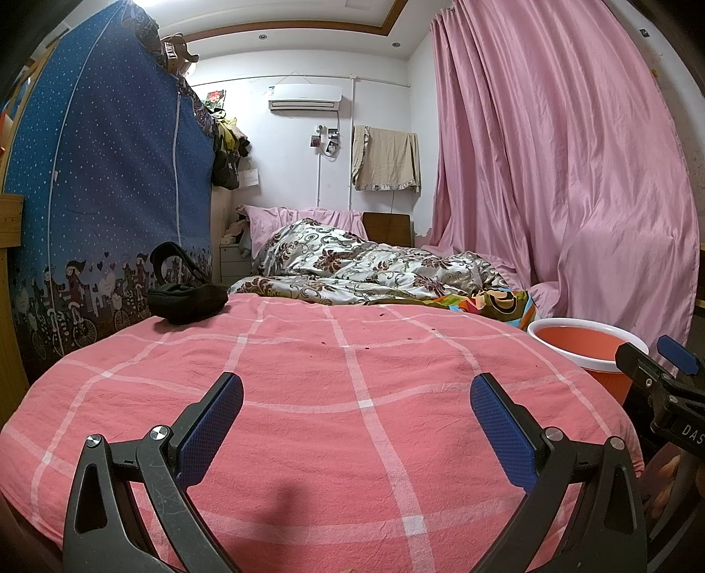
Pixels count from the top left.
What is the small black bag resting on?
The black bag is resting on the pink checked cloth.

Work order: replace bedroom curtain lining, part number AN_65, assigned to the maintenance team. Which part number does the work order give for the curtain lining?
AN_65

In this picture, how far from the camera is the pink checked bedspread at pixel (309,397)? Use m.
0.19

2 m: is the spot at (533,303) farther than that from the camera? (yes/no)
no

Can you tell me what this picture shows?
It shows a room with a cloth-covered surface in front, a bed with rumpled bedding behind it, long curtains and a wall-mounted air conditioner, with gripper jaws in the foreground.

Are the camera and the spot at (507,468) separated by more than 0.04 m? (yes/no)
yes

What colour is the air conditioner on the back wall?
White

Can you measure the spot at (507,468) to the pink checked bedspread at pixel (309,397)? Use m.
0.15

